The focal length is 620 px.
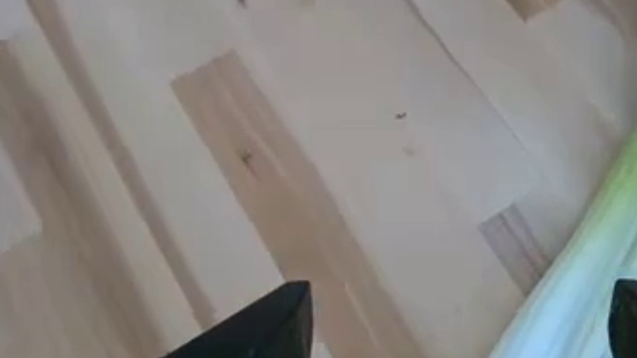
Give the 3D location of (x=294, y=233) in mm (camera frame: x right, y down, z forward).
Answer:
(-10, 27, 303)

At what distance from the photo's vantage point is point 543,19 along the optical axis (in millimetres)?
323

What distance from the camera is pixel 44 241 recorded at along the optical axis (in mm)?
320

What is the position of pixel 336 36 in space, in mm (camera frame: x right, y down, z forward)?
(11, -76, 336)

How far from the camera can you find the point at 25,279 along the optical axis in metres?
0.314

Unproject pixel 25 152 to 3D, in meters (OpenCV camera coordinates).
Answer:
(-0.147, -0.013, 0.337)

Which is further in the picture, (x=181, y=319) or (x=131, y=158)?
(x=131, y=158)

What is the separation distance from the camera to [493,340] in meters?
0.273

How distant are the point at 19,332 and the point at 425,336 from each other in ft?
0.620

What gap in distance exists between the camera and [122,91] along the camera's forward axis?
1.121 feet

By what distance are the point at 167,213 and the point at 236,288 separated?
0.171 ft

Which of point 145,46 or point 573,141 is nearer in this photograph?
point 573,141

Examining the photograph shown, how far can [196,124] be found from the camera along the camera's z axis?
0.330 metres

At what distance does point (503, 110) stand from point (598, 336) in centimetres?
12.3

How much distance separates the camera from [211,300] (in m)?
0.298

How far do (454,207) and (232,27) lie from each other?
155 millimetres

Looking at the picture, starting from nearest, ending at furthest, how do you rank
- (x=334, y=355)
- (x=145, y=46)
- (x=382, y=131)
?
(x=334, y=355)
(x=382, y=131)
(x=145, y=46)

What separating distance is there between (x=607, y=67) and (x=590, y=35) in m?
0.021

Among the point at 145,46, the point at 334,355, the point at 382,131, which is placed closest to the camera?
the point at 334,355

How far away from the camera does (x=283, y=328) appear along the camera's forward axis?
89 mm

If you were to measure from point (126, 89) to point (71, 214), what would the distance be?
70 millimetres

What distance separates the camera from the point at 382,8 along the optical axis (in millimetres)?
338

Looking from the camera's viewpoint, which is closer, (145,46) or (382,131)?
(382,131)
